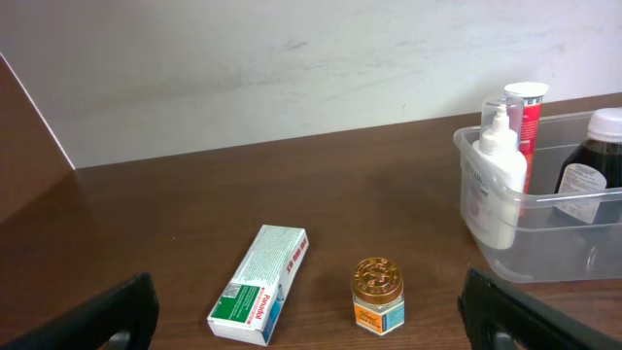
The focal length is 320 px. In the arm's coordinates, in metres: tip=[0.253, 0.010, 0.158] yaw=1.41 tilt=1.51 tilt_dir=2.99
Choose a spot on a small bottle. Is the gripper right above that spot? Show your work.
Small bottle: pixel (590, 171)
Spot straight below the gripper: below the picture
Offset right in the picture ≈ 0.215 m
Offset up in the picture ≈ 0.156 m
Picture right, in the arm's axes = (cos(yaw), sin(yaw)) = (cos(1.41), sin(1.41)) = (0.160, 0.987)
Picture up, in the arm's axes = (-sin(yaw), cos(yaw)) = (-0.987, 0.160)
Move = offset right × picture right + offset up × picture up = 0.215 × (0.160, 0.987) + 0.156 × (-0.987, 0.160) = (-0.120, 0.237) m
New position = tip + move = (0.253, 0.010) + (-0.120, 0.237) = (0.133, 0.247) m
Distance to move = √((-0.120)² + 0.237²) = 0.266 m
Lined up (within 0.02 m)? 0.266 ≥ 0.02, so no
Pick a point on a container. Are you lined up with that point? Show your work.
Container: pixel (565, 249)
Spot straight below the gripper: below the picture
Offset right in the picture ≈ 0.186 m
Offset up in the picture ≈ 0.124 m
Picture right, in the arm's axes = (cos(yaw), sin(yaw)) = (cos(1.41), sin(1.41)) = (0.160, 0.987)
Picture up, in the arm's axes = (-sin(yaw), cos(yaw)) = (-0.987, 0.160)
Move = offset right × picture right + offset up × picture up = 0.186 × (0.160, 0.987) + 0.124 × (-0.987, 0.160) = (-0.093, 0.203) m
New position = tip + move = (0.253, 0.010) + (-0.093, 0.203) = (0.160, 0.213) m
Distance to move = √((-0.093)² + 0.203²) = 0.223 m
Lined up (within 0.02 m)? 0.223 ≥ 0.02, so no
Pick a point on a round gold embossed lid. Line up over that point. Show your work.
Round gold embossed lid: pixel (376, 277)
Spot straight below the gripper: below the picture
Offset right in the picture ≈ 0.032 m
Offset up in the picture ≈ 0.107 m
Picture right, in the arm's axes = (cos(yaw), sin(yaw)) = (cos(1.41), sin(1.41)) = (0.160, 0.987)
Picture up, in the arm's axes = (-sin(yaw), cos(yaw)) = (-0.987, 0.160)
Move = offset right × picture right + offset up × picture up = 0.032 × (0.160, 0.987) + 0.107 × (-0.987, 0.160) = (-0.100, 0.049) m
New position = tip + move = (0.253, 0.010) + (-0.100, 0.049) = (0.153, 0.059) m
Distance to move = √((-0.100)² + 0.049²) = 0.111 m
Lined up to begin with (within 0.02 m)? 0.111 ≥ 0.02, so no
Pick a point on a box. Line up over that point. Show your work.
Box: pixel (243, 317)
Spot straight below the gripper: below the picture
Offset right in the picture ≈ -0.079 m
Offset up in the picture ≈ 0.101 m
Picture right, in the arm's axes = (cos(yaw), sin(yaw)) = (cos(1.41), sin(1.41)) = (0.160, 0.987)
Picture up, in the arm's axes = (-sin(yaw), cos(yaw)) = (-0.987, 0.160)
Move = offset right × picture right + offset up × picture up = -0.079 × (0.160, 0.987) + 0.101 × (-0.987, 0.160) = (-0.112, -0.062) m
New position = tip + move = (0.253, 0.010) + (-0.112, -0.062) = (0.141, -0.052) m
Distance to move = √((-0.112)² + (-0.062)²) = 0.128 m
Lined up to begin with (within 0.02 m)? 0.128 ≥ 0.02, so no
